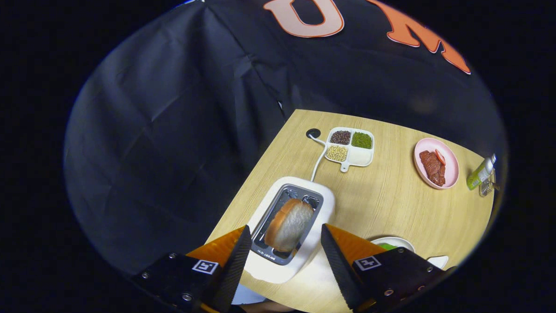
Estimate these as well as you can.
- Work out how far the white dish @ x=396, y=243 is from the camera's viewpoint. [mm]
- about 214 mm
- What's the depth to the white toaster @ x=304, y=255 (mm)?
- about 179 mm
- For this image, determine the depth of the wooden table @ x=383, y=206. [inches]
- about 12.4 in
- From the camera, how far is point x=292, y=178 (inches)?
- about 11.0 in
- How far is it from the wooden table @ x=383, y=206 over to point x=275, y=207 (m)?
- about 0.290 m
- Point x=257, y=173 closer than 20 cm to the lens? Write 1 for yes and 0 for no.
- 0
